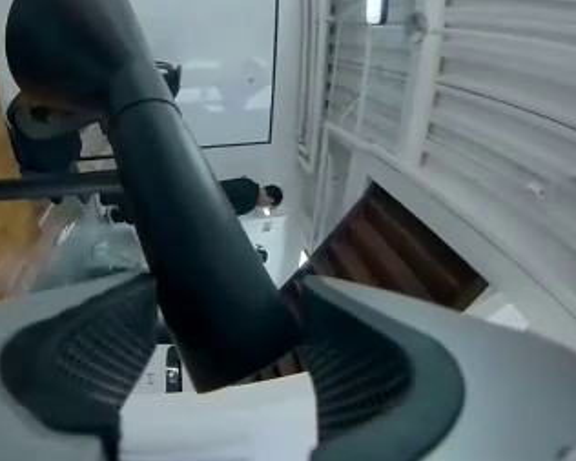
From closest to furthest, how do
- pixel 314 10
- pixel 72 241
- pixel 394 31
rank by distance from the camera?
pixel 72 241, pixel 394 31, pixel 314 10

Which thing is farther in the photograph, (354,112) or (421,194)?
(354,112)

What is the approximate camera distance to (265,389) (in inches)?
41.08

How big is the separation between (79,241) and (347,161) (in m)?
2.685

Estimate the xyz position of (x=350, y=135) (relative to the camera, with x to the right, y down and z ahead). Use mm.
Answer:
(618, -862, 2522)

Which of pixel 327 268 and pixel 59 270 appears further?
pixel 327 268

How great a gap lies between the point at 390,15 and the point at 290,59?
1.331m

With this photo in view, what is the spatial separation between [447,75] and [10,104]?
8.881 ft

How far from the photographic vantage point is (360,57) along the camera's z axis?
247.6 centimetres

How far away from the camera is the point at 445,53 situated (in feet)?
5.245

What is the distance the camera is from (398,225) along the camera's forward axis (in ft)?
7.521

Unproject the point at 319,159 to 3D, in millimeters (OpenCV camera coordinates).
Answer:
(401, -836, 3290)

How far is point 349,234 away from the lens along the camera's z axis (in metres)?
2.763

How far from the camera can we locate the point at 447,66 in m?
1.638

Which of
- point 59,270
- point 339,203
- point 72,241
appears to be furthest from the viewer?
point 339,203

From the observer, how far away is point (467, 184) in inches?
71.74

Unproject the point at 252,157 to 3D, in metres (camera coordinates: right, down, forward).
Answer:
(-0.452, -0.941, 3.516)

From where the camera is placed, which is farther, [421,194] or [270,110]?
[421,194]

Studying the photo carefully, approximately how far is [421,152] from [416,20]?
1.031 m

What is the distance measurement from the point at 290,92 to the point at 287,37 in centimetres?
67.6

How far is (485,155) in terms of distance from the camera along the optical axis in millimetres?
1619

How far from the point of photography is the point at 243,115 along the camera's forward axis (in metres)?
1.644

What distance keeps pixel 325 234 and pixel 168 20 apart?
3.070 m
